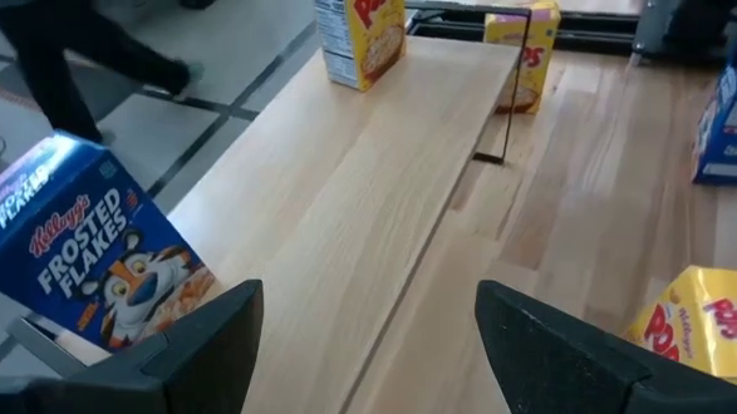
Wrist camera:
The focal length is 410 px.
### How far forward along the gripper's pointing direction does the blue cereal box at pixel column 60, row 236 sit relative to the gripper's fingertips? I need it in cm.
6.9 cm

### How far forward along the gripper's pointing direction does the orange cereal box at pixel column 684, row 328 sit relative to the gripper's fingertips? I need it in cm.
11.0 cm

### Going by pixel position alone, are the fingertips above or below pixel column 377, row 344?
above

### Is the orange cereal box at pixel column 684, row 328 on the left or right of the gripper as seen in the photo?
right

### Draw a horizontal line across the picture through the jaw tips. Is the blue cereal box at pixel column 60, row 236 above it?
yes

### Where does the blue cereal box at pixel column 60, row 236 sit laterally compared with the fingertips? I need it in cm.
left: 13.3 cm

